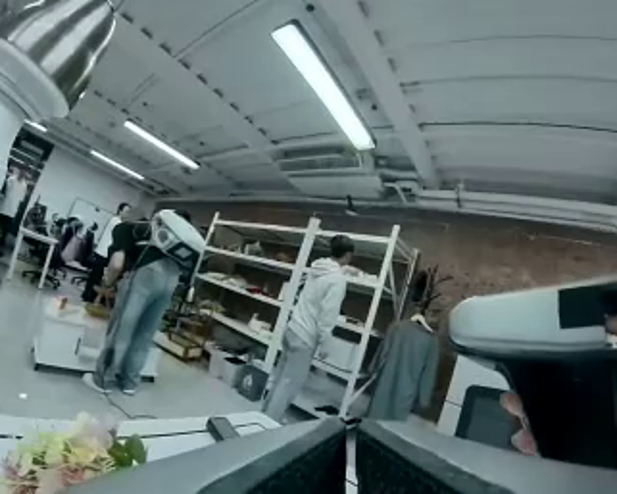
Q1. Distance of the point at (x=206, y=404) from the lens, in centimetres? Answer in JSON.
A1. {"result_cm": 212.5}

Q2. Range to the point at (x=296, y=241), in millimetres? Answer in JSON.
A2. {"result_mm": 3585}

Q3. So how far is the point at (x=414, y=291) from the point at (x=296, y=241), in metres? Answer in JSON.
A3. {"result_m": 1.580}

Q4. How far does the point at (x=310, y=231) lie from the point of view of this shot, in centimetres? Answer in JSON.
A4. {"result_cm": 304.1}

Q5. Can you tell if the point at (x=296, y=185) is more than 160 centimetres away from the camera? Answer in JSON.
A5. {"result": true}

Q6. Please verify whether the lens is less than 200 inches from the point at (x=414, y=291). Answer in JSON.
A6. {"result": true}

